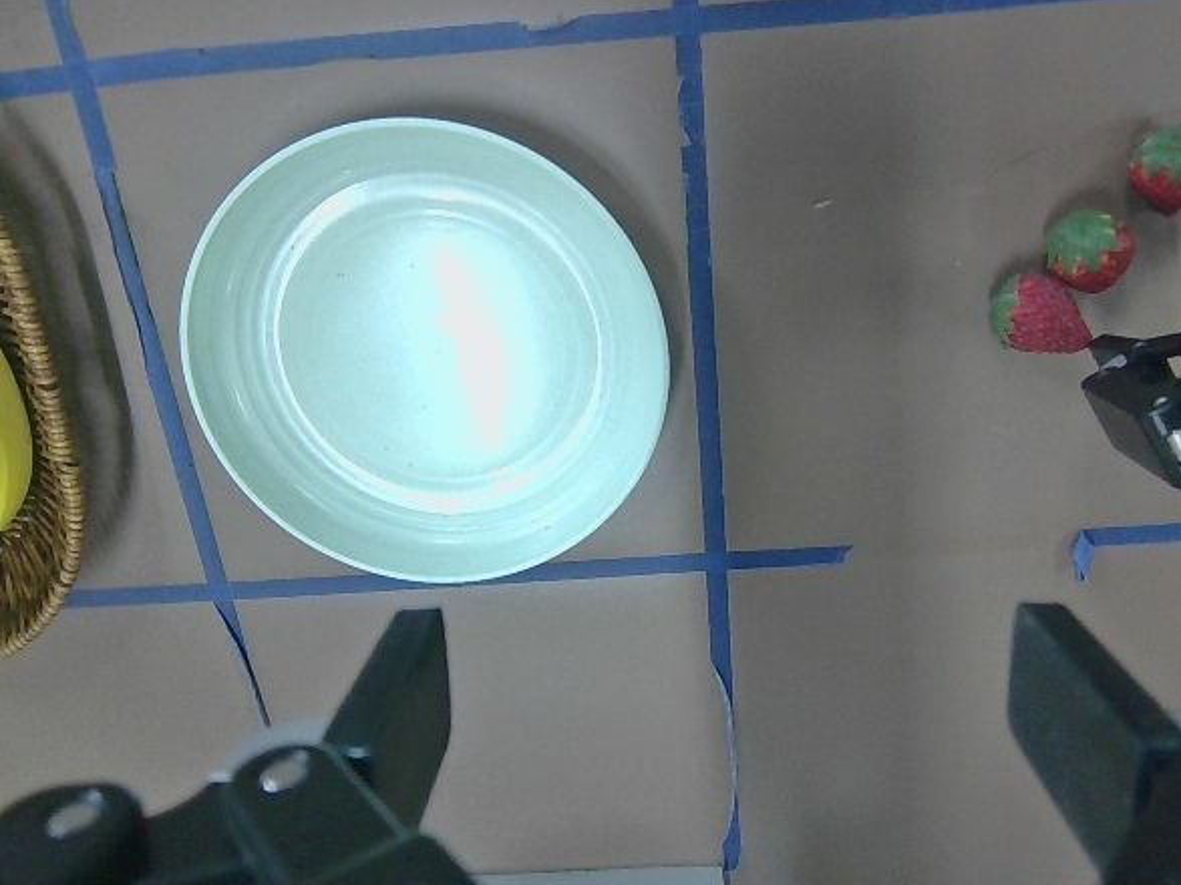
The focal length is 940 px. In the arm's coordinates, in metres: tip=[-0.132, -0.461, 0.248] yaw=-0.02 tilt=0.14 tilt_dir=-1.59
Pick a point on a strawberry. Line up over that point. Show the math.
Strawberry: pixel (1089, 246)
Spot straight below the gripper: (698, 289)
Offset right in the image ≈ 0.149 m
Offset up in the image ≈ 0.019 m
Image right, in the arm's axes = (cos(yaw), sin(yaw)) = (cos(-0.02), sin(-0.02)) = (1.000, -0.020)
Image up, in the arm's axes = (-sin(yaw), cos(yaw)) = (0.020, 1.000)
Move = offset right × image right + offset up × image up = 0.149 × (1.000, -0.020) + 0.019 × (0.020, 1.000) = (0.149, 0.016) m
Target = tip + move = (-0.132, -0.461) + (0.149, 0.016) = (0.017, -0.445) m
Distance to move = √(0.149² + 0.016²) = 0.150 m
Lined up already (within 0.02 m)? 0.150 ≥ 0.02, so no
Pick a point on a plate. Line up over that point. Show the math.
Plate: pixel (423, 332)
Spot straight below the gripper: (698, 289)
Offset right in the image ≈ -0.116 m
Offset up in the image ≈ -0.015 m
Image right, in the arm's axes = (cos(yaw), sin(yaw)) = (cos(-0.02), sin(-0.02)) = (1.000, -0.020)
Image up, in the arm's axes = (-sin(yaw), cos(yaw)) = (0.020, 1.000)
Move = offset right × image right + offset up × image up = -0.116 × (1.000, -0.020) + (-0.015) × (0.020, 1.000) = (-0.116, -0.013) m
Target = tip + move = (-0.132, -0.461) + (-0.116, -0.013) = (-0.248, -0.474) m
Distance to move = √((-0.116)² + (-0.013)²) = 0.117 m
Lined up already (within 0.02 m)? 0.117 ≥ 0.02, so no
